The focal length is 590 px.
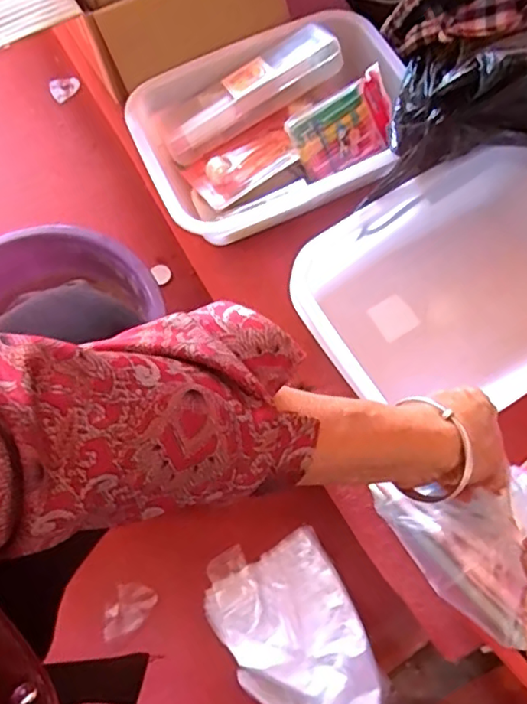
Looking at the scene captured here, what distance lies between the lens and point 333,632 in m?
0.614

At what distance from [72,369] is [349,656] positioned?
50.5cm

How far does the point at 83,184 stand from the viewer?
0.919m

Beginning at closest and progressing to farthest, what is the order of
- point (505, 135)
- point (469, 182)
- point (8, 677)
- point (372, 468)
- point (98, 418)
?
point (98, 418), point (8, 677), point (372, 468), point (505, 135), point (469, 182)

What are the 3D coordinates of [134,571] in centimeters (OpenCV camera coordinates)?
(-15.1, 25.7, 68.1)

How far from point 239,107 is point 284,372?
454 millimetres

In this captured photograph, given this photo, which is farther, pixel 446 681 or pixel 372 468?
pixel 446 681

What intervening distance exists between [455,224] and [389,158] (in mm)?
100

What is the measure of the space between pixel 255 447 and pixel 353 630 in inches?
17.02

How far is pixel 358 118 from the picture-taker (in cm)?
61.3

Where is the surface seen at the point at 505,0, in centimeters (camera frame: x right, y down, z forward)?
(25.4, -36.8, 61.9)

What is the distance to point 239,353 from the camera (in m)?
0.276

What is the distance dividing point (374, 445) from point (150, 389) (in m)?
0.127

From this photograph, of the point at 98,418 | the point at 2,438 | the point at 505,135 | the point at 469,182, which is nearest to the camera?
the point at 2,438

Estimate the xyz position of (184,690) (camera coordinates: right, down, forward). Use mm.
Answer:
(-87, 373, 640)

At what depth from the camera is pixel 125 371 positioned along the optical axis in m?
0.241

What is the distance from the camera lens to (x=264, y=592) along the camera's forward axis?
0.660m

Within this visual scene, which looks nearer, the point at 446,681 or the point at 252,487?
the point at 252,487

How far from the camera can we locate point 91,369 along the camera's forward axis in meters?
0.233

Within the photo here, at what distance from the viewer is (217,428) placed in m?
0.259

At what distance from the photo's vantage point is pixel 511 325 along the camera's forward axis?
0.597 metres

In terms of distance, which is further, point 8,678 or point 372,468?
point 372,468

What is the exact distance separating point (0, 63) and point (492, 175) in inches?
34.69
